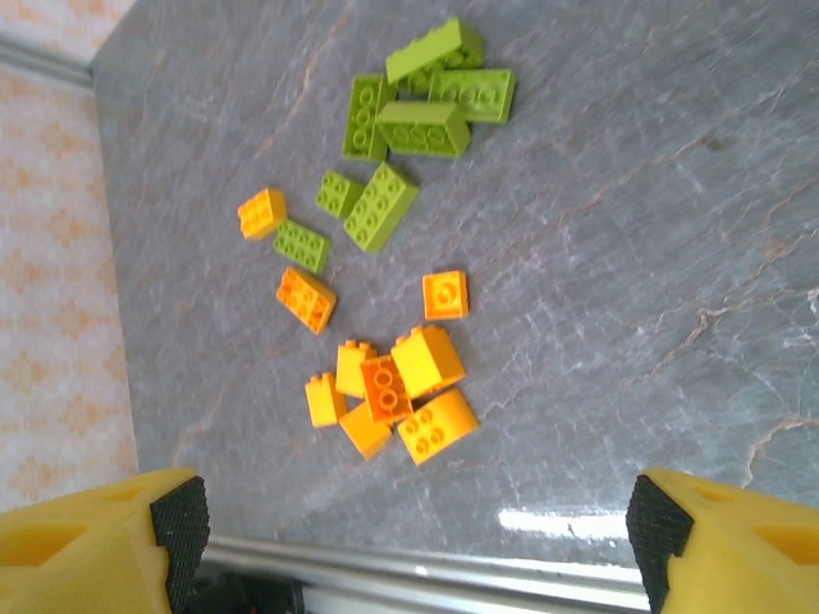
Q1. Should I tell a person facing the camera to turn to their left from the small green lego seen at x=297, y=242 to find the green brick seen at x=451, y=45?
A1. Yes

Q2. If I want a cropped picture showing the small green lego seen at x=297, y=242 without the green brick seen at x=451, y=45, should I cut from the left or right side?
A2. Right

